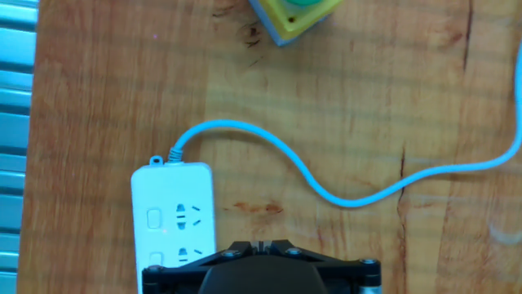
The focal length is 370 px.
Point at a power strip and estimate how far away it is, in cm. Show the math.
Pixel: (173, 194)
Endpoints: (133, 225), (214, 221)
Apparent size = sqrt((214 - 133)^2 + (225 - 221)^2) = 81 px
Physical size ≈ 7.5 cm
Depth = focal length * physical size / apparent size = 370 * 7.5 / 81 = 34.3 cm
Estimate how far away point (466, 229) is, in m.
0.415
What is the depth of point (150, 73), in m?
0.369
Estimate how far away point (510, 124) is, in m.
0.412
